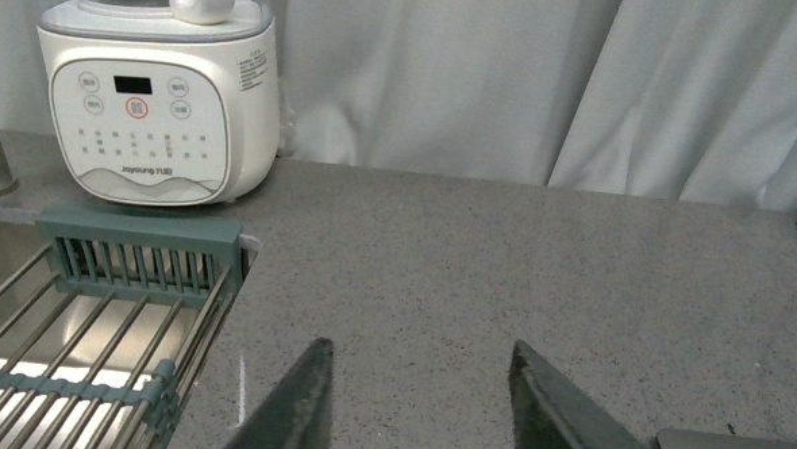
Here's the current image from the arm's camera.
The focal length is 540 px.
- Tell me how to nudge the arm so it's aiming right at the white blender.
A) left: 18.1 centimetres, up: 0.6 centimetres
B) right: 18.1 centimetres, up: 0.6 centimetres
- A
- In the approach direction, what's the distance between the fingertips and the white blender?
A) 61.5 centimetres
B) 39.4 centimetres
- B
